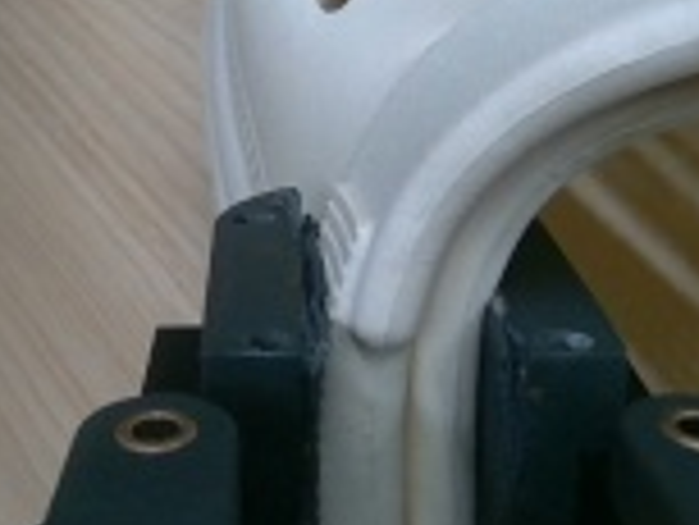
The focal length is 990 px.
The distance between the lens and point 367,57 is 11.0 cm.
The camera's distance to point 422,38 comes out to 10.8 cm.
Point 148,66 lies at roughly 23.6 cm from the camera.
From the lens, point 93,230 is about 21.8 cm away.
The photo places point 139,463 at a depth of 6.8 cm.
The camera depth at point 596,330 is 7.9 cm.
The Euclidean distance from point 148,66 to point 139,463 measures 18.2 cm.
